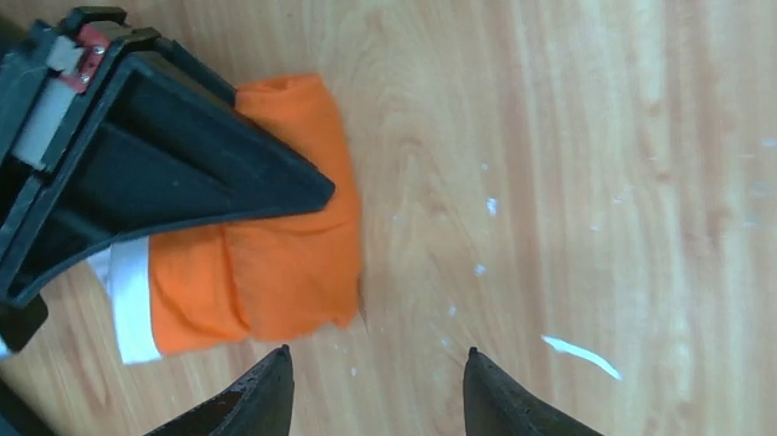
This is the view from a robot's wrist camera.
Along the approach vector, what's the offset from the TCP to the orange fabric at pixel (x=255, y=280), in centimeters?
6.0

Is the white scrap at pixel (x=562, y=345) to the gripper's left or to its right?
right

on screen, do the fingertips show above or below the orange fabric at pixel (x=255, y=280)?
below

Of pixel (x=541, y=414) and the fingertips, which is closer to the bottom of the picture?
pixel (x=541, y=414)

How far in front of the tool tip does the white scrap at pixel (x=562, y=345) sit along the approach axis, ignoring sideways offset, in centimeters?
4.4

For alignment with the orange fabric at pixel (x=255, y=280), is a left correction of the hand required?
yes

